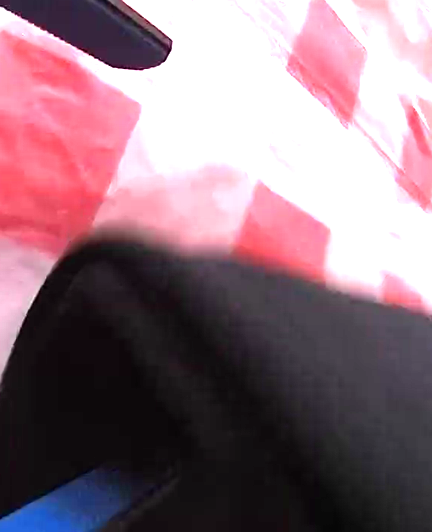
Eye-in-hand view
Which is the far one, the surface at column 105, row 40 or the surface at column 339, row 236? surface at column 339, row 236
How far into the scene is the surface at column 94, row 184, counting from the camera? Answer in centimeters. 14.5
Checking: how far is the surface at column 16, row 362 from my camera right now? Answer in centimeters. 12.8
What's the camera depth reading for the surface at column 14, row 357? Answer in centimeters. 12.9
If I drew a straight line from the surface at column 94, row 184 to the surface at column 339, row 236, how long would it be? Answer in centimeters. 13.1
